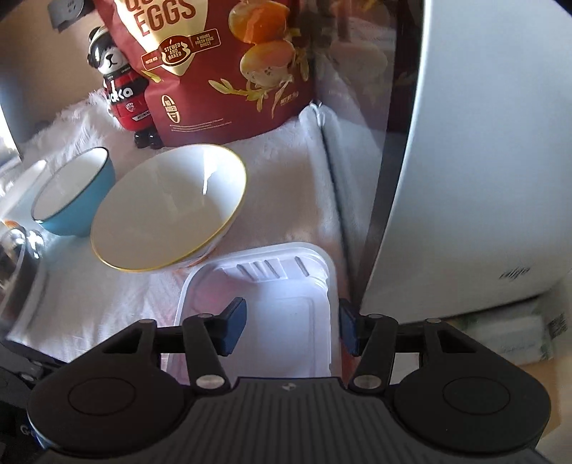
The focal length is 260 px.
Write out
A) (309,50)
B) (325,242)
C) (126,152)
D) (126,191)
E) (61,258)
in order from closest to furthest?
(325,242)
(126,191)
(61,258)
(309,50)
(126,152)

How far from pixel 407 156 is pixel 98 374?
0.330 ft

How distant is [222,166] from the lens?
0.786 ft

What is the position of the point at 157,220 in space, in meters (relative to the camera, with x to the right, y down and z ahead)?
(-0.135, -0.022, 0.252)

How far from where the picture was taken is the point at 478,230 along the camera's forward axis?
9.3 cm

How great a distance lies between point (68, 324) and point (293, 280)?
0.823ft

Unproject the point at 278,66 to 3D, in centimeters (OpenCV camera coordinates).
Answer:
(-1.4, -23.9, 31.0)

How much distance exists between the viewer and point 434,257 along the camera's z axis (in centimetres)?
10.8

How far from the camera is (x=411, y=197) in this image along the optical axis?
8.1 cm

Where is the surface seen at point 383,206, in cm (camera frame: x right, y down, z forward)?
(3.5, -1.3, 9.5)

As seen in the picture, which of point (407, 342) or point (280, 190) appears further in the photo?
point (280, 190)

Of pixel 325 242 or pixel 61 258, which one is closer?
pixel 325 242

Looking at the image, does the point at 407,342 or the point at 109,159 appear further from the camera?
the point at 109,159

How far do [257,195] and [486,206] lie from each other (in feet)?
0.78

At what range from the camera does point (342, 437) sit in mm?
40

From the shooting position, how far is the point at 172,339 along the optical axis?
0.08 m

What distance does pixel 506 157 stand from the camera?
63 millimetres

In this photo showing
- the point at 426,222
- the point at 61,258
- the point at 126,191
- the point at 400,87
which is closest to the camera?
the point at 400,87

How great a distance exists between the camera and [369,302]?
0.461ft

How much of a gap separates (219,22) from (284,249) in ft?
0.98

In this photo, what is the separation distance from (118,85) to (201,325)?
15.67 inches

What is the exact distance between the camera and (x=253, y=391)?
0.175 ft

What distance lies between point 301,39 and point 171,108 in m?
0.21
